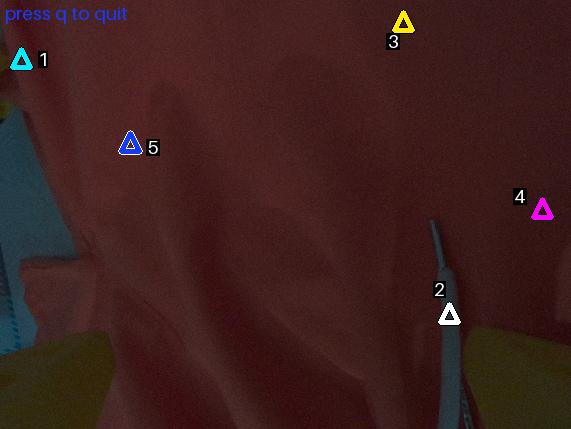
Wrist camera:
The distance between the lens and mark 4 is 4.1 inches.
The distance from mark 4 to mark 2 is 1.8 inches.
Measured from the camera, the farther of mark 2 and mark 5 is mark 5.
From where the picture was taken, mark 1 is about 10.7 inches away.
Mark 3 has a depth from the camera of 4.7 inches.
